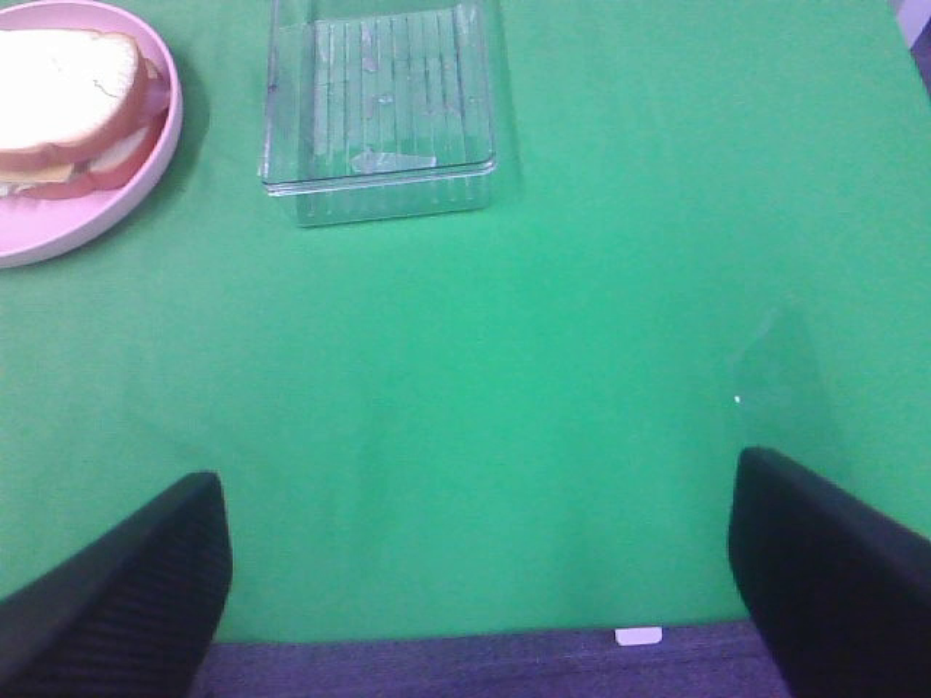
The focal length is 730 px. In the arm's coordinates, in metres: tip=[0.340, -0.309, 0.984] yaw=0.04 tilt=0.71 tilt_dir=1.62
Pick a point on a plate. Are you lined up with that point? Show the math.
Plate: pixel (40, 231)
Going straight down, the gripper lands at: (460, 561)
Gap right in the picture: about -0.251 m
Gap up in the picture: about 0.191 m
Picture right, in the arm's axes = (cos(yaw), sin(yaw)) = (cos(0.04), sin(0.04)) = (0.999, 0.040)
Picture up, in the arm's axes = (-sin(yaw), cos(yaw)) = (-0.040, 0.999)
Move = gap right * picture right + gap up * picture up = -0.251 * (0.999, 0.040) + 0.191 * (-0.040, 0.999) = (-0.258, 0.181) m
Goal = tip + move = (0.340, -0.309) + (-0.258, 0.181) = (0.082, -0.128) m
Distance to move = sqrt((-0.258)^2 + 0.181^2) = 0.315 m
Lined up (within 0.02 m)? 0.315 >= 0.02, so no
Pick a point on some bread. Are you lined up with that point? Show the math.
Bread: pixel (73, 83)
Going straight down, the gripper lands at: (460, 561)
Gap right in the picture: about -0.238 m
Gap up in the picture: about 0.284 m
Picture right, in the arm's axes = (cos(yaw), sin(yaw)) = (cos(0.04), sin(0.04)) = (0.999, 0.040)
Picture up, in the arm's axes = (-sin(yaw), cos(yaw)) = (-0.040, 0.999)
Move = gap right * picture right + gap up * picture up = -0.238 * (0.999, 0.040) + 0.284 * (-0.040, 0.999) = (-0.249, 0.274) m
Goal = tip + move = (0.340, -0.309) + (-0.249, 0.274) = (0.091, -0.035) m
Distance to move = sqrt((-0.249)^2 + 0.274^2) = 0.370 m
Lined up (within 0.02 m)? 0.370 >= 0.02, so no
